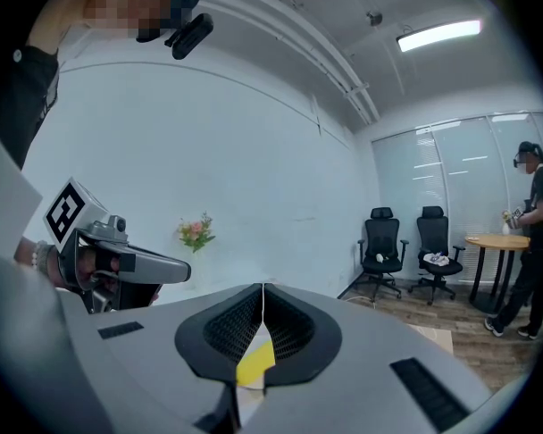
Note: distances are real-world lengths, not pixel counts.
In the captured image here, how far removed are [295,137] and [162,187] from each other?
1.139 meters

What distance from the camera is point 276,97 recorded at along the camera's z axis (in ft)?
3.530

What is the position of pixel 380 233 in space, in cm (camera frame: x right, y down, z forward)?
(158.6, 24.4, 164.5)

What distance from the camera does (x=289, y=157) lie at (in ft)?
3.514

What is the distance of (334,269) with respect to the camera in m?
1.390

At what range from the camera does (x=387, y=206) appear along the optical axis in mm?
1775

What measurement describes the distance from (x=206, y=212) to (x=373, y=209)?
2.229 meters

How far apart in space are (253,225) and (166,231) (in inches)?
19.49

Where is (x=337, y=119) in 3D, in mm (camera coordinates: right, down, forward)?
(1058, -1557, 1747)

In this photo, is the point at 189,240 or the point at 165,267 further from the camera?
the point at 189,240

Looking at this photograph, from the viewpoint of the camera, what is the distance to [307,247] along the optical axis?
3.654ft

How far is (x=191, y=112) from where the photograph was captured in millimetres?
657

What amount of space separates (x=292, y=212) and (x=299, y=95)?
4.853ft

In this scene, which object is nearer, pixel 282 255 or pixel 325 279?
pixel 282 255

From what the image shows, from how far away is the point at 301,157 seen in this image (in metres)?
1.152

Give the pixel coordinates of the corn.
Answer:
(254, 363)

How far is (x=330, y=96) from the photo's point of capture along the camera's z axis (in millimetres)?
1720

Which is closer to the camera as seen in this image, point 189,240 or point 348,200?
point 189,240
